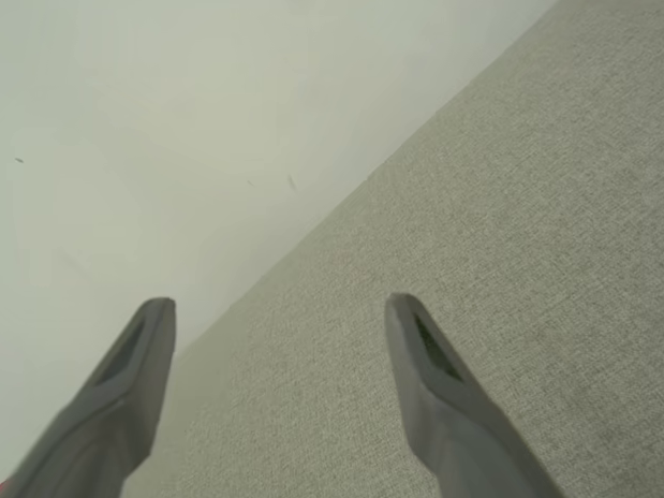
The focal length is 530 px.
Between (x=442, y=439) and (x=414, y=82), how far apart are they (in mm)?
534

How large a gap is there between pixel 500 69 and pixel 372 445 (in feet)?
0.952

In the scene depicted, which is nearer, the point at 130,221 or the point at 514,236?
the point at 514,236

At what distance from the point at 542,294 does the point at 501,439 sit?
0.523 ft

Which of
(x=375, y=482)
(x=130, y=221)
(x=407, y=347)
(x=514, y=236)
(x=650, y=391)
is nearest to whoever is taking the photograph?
(x=407, y=347)

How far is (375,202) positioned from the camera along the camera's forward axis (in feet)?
1.295

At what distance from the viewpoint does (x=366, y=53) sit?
1.816ft

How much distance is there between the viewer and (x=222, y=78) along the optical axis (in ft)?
1.829

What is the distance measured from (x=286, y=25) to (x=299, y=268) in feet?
0.862

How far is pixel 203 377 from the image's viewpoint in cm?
42.9

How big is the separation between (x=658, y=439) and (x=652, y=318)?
4.3 cm

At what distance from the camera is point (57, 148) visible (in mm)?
580

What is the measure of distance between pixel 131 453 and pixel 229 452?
25.9 centimetres

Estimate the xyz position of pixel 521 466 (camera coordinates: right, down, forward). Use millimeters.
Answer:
(27, 30, 71)

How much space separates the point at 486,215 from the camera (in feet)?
0.920

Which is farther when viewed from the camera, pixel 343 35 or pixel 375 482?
pixel 343 35

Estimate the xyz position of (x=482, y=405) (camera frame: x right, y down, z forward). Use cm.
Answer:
(2.4, 2.5, 8.2)

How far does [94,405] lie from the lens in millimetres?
77

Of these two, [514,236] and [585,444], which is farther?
[514,236]

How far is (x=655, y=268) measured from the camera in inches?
7.55

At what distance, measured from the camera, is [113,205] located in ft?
2.013

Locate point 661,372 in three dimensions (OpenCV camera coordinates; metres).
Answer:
(0.106, 0.040, 0.169)

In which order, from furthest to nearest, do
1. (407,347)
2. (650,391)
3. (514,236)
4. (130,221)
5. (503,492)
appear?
(130,221) > (514,236) > (650,391) > (407,347) > (503,492)
